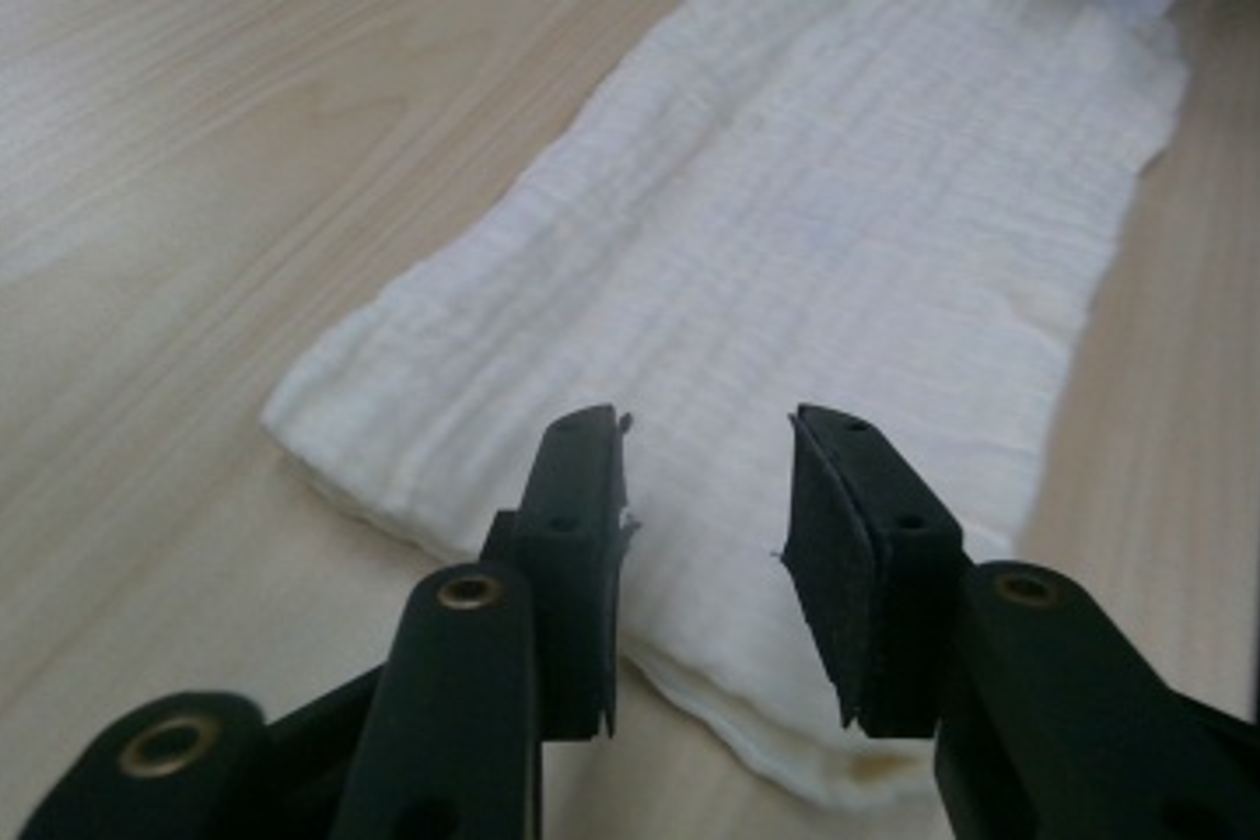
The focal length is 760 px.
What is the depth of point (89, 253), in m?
0.167
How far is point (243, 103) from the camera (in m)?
0.198
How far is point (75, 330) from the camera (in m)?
0.157
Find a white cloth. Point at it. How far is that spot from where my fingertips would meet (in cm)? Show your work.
Where the fingertips would meet: at (698, 470), depth ≈ 11.4 cm
White cloth: at (810, 222), depth ≈ 20.5 cm
Forward = object depth − fingertip depth = 20.5 − 11.4 = 9.1 cm
Right of the fingertips ≈ 3.8 cm
Down from the fingertips ≈ -6.1 cm
Distance = √(forward² + right² + down²) = √(9.1² + 3.8² + (-6.1)²) = 11.6 cm
